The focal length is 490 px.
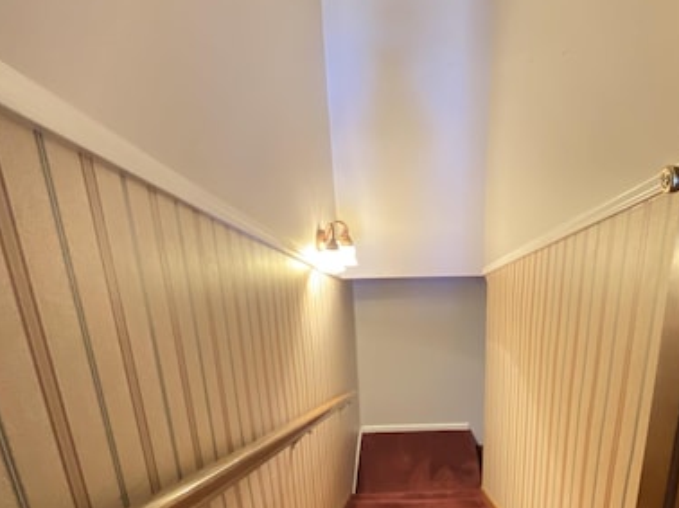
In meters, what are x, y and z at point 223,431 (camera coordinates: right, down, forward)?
(-0.28, 0.45, 1.34)

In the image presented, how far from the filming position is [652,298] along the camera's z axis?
0.99m

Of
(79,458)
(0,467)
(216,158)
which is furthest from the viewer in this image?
(216,158)

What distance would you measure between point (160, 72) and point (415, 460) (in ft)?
12.9

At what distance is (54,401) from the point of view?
0.80 meters

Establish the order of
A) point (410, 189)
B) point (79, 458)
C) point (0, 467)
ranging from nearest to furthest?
point (0, 467)
point (79, 458)
point (410, 189)

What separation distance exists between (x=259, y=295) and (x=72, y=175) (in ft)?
2.98

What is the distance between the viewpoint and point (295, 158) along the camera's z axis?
2.33 metres

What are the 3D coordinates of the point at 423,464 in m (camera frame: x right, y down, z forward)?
(0.74, 1.78, 4.17)

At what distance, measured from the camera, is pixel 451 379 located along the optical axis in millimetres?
4377

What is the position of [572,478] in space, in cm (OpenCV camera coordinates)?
(74, 71, 147)

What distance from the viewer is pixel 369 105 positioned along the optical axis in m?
3.27

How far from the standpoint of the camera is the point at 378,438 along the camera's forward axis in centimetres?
450

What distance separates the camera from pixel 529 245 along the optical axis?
2.08 m

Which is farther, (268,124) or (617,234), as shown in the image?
(268,124)

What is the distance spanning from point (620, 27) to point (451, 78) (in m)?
2.14

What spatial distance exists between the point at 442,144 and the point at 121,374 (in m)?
2.80

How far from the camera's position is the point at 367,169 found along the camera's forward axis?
344cm

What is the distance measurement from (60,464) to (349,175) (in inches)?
112

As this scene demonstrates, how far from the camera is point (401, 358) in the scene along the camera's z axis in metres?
4.42

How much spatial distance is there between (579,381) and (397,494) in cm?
280

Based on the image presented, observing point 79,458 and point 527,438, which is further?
point 527,438

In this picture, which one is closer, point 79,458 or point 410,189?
point 79,458
